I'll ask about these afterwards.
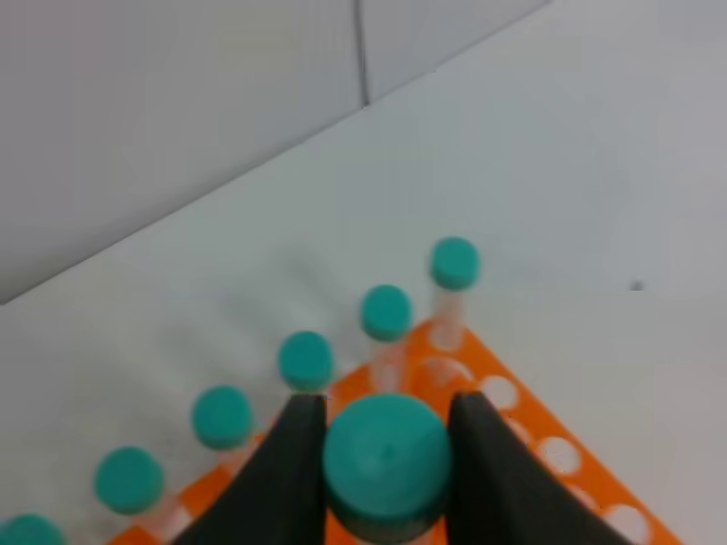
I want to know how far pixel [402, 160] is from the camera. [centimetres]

46.3 centimeters

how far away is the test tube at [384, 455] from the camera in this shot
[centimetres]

10.4 centimeters

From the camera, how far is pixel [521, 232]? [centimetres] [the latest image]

42.8 centimeters

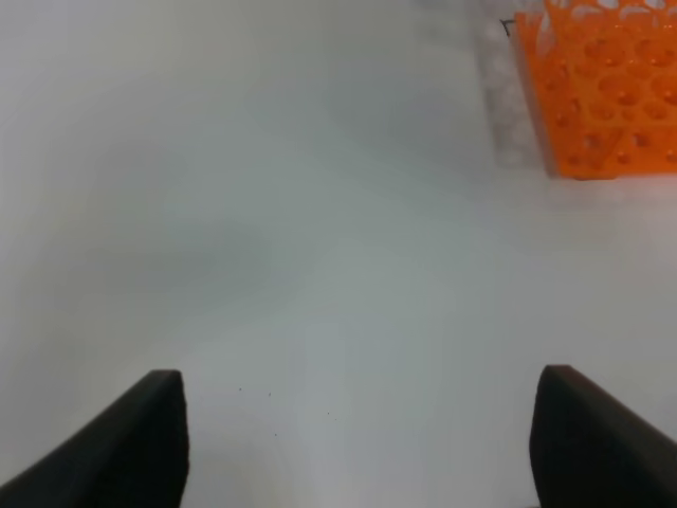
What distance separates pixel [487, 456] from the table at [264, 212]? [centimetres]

20.4 centimeters

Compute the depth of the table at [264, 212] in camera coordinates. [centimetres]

42.4 centimeters

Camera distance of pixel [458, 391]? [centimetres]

36.7 centimeters

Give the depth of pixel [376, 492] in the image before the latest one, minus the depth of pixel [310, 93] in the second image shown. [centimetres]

-38.3 centimeters

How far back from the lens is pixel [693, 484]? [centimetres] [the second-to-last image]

33.9 centimeters

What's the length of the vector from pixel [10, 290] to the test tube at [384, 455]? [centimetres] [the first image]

38.1 centimeters

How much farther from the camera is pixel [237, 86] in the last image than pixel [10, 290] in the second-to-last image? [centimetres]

6.7 centimeters

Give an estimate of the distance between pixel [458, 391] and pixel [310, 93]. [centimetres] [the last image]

24.8 centimeters

